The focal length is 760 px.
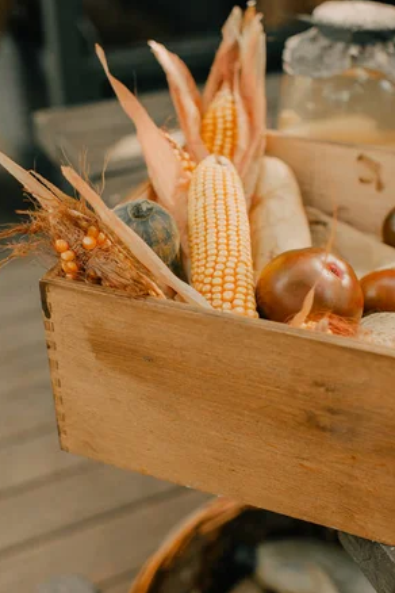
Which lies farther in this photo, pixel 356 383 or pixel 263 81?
pixel 263 81

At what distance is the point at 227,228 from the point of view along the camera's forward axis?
0.75 m

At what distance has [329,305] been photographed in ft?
2.18

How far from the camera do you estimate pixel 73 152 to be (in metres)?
1.31

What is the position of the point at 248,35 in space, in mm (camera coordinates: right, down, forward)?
(63, -321, 932)

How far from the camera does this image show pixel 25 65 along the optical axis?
111 inches

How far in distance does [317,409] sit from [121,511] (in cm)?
113

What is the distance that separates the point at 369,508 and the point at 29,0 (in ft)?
8.35

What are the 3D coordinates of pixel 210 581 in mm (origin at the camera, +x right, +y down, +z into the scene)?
(18, 412, 1114)

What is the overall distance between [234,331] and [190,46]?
2.02m

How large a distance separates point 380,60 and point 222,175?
1.02ft

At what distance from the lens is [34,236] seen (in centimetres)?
67

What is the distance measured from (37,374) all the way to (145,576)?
1122 millimetres

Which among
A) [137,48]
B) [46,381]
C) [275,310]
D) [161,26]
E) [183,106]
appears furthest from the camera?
[161,26]

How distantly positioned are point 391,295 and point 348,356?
179mm

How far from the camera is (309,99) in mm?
1046

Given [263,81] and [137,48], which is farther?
[137,48]

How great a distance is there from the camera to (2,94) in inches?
131

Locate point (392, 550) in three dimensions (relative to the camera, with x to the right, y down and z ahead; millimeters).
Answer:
(164, 213, 648)

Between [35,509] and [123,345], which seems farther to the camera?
[35,509]

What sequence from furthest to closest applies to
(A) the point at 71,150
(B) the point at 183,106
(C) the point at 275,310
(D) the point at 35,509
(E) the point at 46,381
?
(E) the point at 46,381 > (D) the point at 35,509 > (A) the point at 71,150 > (B) the point at 183,106 > (C) the point at 275,310

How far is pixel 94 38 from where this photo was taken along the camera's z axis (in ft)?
9.10

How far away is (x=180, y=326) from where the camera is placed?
2.04 feet
